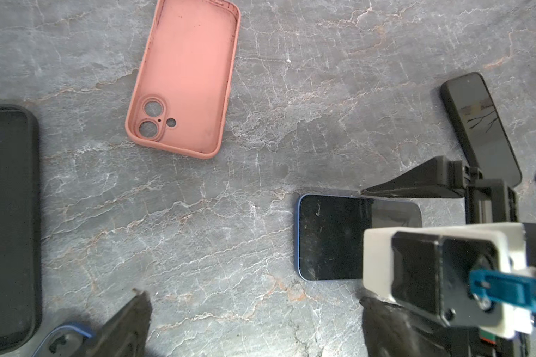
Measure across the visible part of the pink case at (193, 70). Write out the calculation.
Actual span ≈ 7.8 cm
Edges: (142, 59), (231, 79)
Span in pixels = √((231 - 142)² + (79 - 59)²) = 91 px
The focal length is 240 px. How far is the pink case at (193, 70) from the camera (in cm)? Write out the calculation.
Distance = focal length · actual span / span in pixels = 240 · 7.8 / 91 = 20.6 cm
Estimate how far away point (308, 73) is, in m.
0.253
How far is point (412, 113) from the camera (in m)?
0.287
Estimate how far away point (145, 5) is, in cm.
21.6
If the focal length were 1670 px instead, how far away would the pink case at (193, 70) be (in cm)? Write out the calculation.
Distance = focal length · actual span / span in pixels = 1670 · 7.8 / 91 = 143.1 cm
